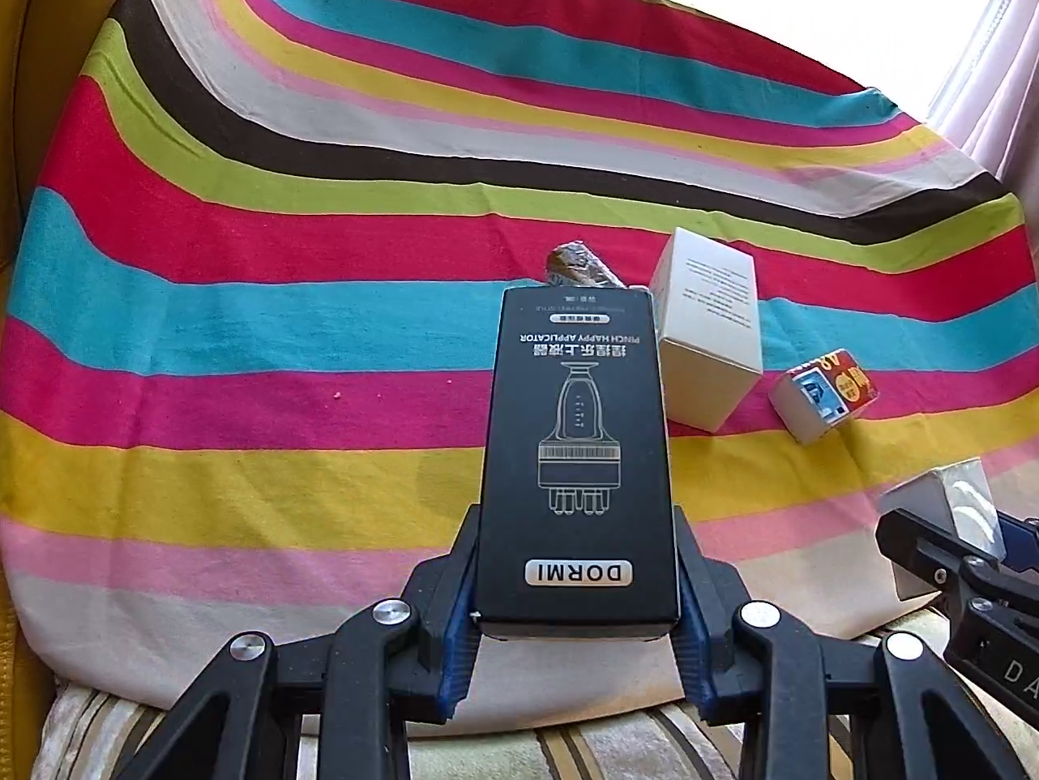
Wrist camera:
the white cardboard carton located at (704,281) is the destination; in depth from the camera, the black DORMI box located at (574,534) goes farther
For the white cardboard carton located at (704,281) versus the black DORMI box located at (574,534) in the camera frame, the vertical direction is up.
In image terms, the vertical direction the rainbow-striped cloth located at (304,172) must move to reach the black DORMI box located at (574,534) is down.
Which way the white cardboard carton located at (704,281) moves to reach the rainbow-striped cloth located at (304,172), left or right in the image: left.
